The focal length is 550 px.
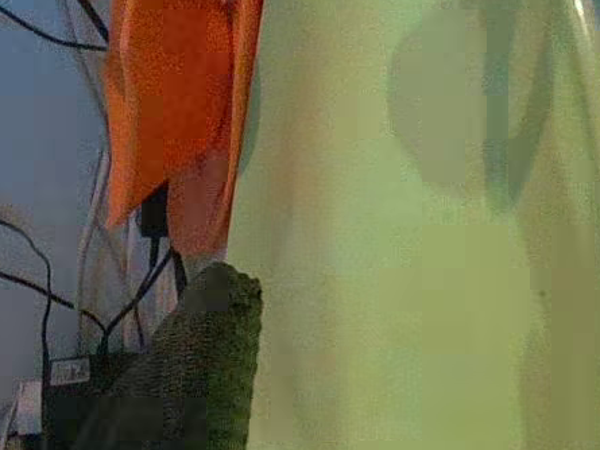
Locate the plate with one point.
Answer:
[445,259]

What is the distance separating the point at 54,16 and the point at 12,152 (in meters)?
0.118

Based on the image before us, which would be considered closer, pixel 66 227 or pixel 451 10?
pixel 451 10

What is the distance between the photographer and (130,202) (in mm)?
299

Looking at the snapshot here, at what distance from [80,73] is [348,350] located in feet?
1.283

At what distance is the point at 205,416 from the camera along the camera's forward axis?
67mm

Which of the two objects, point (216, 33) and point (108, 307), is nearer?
point (216, 33)

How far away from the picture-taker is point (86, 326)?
0.537m

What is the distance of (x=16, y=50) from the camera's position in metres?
0.451

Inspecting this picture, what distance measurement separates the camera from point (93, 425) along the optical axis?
6.7 cm

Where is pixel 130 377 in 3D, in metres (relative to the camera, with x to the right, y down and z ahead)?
(-0.022, 0.020, 0.073)

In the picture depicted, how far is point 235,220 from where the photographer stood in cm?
25.2

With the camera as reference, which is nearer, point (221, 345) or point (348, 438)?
point (221, 345)

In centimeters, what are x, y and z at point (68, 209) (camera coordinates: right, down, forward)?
(-20.8, -1.3, 50.7)

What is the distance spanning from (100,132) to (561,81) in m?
0.468

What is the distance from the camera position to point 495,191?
10.1 cm

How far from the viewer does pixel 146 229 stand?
434 millimetres

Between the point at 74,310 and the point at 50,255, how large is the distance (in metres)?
0.059
